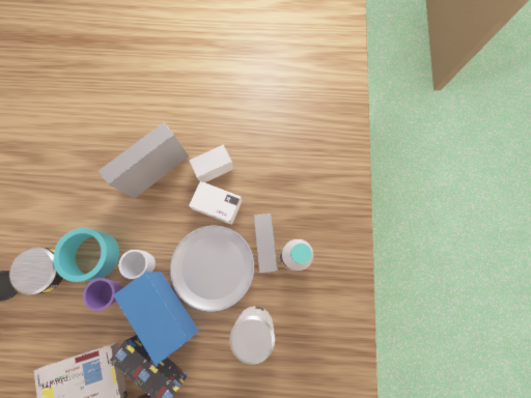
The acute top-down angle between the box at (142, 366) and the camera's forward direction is 53°.
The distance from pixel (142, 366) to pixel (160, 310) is 0.093 m.
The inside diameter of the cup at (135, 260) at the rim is 0.045 m.
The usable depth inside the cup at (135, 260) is 0.045 m.
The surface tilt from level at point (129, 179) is 90°.
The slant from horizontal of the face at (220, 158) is 0°.
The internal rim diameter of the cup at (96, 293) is 0.047 m.
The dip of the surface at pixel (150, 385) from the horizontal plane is 0°.
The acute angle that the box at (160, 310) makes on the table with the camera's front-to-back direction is 36°.
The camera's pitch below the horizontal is 77°.
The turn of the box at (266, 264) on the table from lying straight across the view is 84°.
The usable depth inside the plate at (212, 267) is 0.010 m.
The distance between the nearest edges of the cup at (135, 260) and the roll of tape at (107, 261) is 0.026 m.
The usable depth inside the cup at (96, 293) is 0.041 m.
